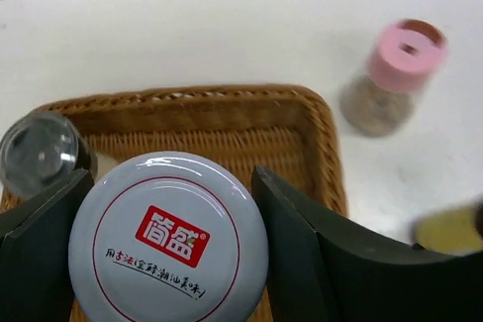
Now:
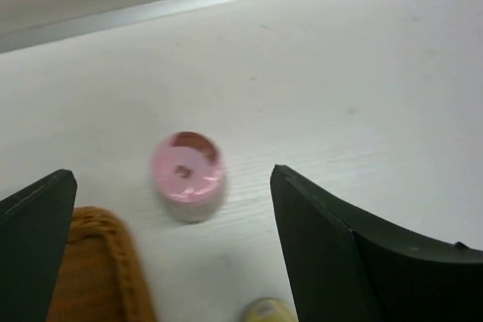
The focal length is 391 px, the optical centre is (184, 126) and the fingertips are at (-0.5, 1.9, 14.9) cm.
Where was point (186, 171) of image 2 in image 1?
[412, 50]
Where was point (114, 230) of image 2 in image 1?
[320, 105]
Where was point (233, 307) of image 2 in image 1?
[402, 215]
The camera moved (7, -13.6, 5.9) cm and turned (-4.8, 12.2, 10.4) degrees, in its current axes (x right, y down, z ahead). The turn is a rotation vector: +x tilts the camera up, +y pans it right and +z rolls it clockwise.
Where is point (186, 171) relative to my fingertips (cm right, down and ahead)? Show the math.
Same point in image 1: (412, 50)
Lens distortion: small
Without the rotation = (412, 50) rotated by (4.8, -12.2, -10.4) degrees = (297, -7)
Disparity in y = -7 − 171 = -178 px
Pixels from centre = -7 − 126 = -133 px
Depth = (focal length × move down − pixels from centre × move ahead) ÷ disparity = (391 × (-13.6) − (-133) × 5.9) ÷ (-178) = (-5317.6 − (-784.7)) ÷ (-178) = -4532.9 ÷ (-178) = 25.5 cm
Right of the camera = (x − centre x) × depth ÷ focal length = (186 − 184) × 25.5 ÷ 391 = 0.1 cm
Down from the camera = (y − centre y) × depth ÷ focal length = (171 − 126) × 25.5 ÷ 391 = 2.9 cm
From the fingertips = (right, down, depth) − fingertips = (0.1, 2.9, 25.5) − (-0.5, 1.9, 14.9) = (0.6, 1.0, 10.6) cm
Between the fingers? no
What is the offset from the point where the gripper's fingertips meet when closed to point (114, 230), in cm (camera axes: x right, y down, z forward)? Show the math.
Same point in image 1: (320, 105)
Lens distortion: small
Without the rotation = (320, 105) rotated by (4.8, -12.2, -10.4) degrees = (225, 58)
Disparity in y = 58 − 230 = -172 px
Pixels from centre = 58 − 126 = -68 px
Depth = (focal length × move down − pixels from centre × move ahead) ÷ disparity = (391 × (-13.6) − (-68) × 5.9) ÷ (-172) = (-5317.6 − (-401.2)) ÷ (-172) = -4916.4 ÷ (-172) = 28.6 cm
Right of the camera = (x − centre x) × depth ÷ focal length = (114 − 184) × 28.6 ÷ 391 = -5.1 cm
Down from the camera = (y − centre y) × depth ÷ focal length = (230 − 126) × 28.6 ÷ 391 = 7.6 cm
From the fingertips = (right, down, depth) − fingertips = (-5.1, 7.6, 28.6) − (-0.5, 1.9, 14.9) = (-4.6, 5.7, 13.7) cm
Between the fingers? no
